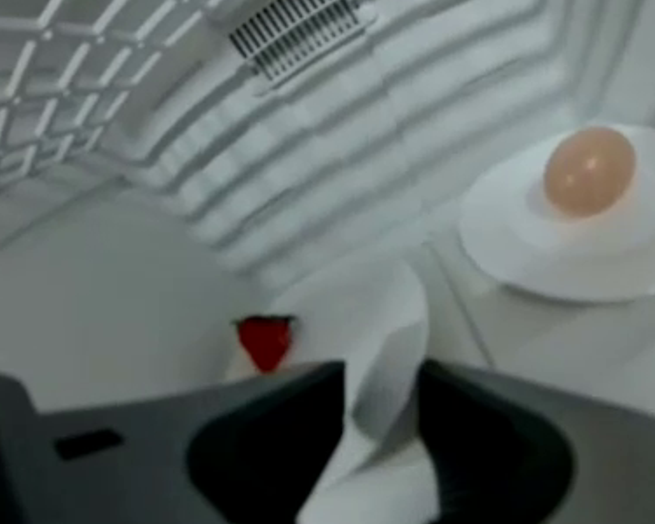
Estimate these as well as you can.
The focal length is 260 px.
Query: red strawberry visible?
Result: yep
